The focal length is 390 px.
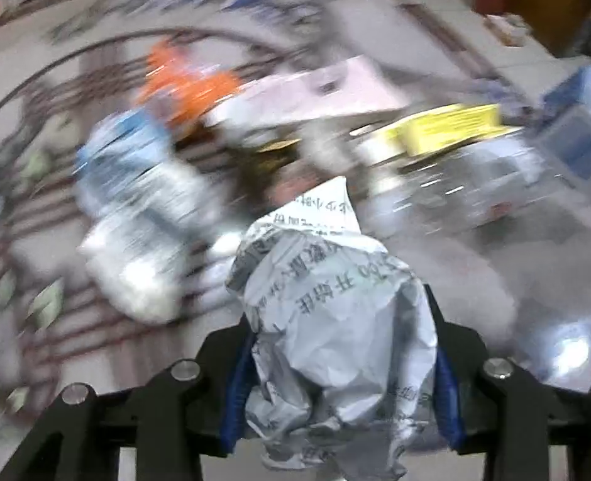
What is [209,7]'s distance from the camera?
0.430 meters

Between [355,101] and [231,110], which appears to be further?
[355,101]

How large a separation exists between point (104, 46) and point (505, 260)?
0.485m

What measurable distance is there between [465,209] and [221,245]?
0.641ft

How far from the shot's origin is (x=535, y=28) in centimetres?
182.4

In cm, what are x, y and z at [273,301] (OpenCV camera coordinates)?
(-0.5, 1.2, 7.6)

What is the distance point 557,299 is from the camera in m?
0.258

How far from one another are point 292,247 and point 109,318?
210mm

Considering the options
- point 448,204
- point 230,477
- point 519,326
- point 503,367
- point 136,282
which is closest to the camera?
point 503,367

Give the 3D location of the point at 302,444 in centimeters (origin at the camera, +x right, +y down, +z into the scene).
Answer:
(0.0, 4.7, 8.0)

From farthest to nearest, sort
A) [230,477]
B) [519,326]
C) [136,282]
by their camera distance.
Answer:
1. [519,326]
2. [136,282]
3. [230,477]

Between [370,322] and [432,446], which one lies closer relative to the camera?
[370,322]

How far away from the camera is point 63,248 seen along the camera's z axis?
0.262 metres

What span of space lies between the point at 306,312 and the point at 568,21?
2571 millimetres

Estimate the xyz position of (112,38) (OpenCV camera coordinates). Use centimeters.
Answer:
(-23.6, -23.9, 39.4)

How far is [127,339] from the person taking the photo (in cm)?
23.5

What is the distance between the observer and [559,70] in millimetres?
1741

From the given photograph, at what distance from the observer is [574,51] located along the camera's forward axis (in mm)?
1816

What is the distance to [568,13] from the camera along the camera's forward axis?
155.9 cm

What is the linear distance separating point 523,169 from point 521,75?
192.4 cm

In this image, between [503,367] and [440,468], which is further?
[440,468]

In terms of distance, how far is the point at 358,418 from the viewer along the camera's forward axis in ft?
0.233

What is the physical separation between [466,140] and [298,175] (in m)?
0.137
